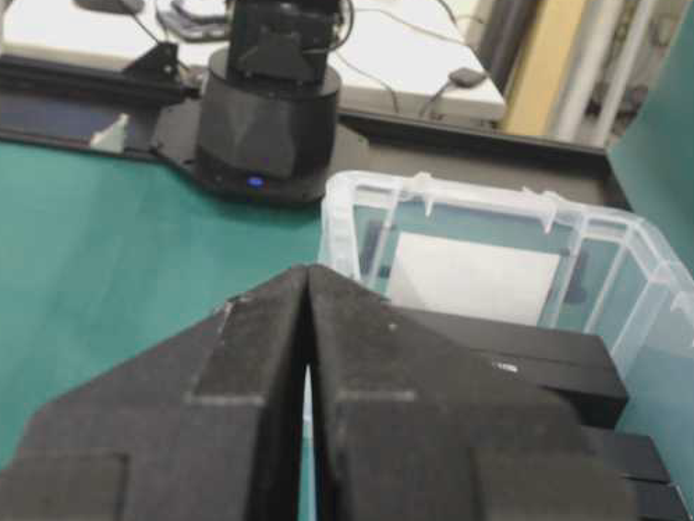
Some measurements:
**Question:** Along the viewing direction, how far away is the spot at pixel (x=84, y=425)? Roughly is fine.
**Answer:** 0.09 m

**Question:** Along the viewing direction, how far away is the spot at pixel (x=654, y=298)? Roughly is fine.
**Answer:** 0.47 m

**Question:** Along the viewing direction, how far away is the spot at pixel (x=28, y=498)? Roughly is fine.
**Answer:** 0.08 m

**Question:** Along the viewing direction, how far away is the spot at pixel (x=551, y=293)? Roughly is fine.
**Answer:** 0.53 m

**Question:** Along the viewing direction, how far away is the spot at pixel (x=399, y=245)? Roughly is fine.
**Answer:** 0.51 m

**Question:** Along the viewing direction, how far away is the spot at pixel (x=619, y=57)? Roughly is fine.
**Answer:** 2.33 m

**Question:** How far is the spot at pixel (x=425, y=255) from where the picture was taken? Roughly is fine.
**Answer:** 0.51 m

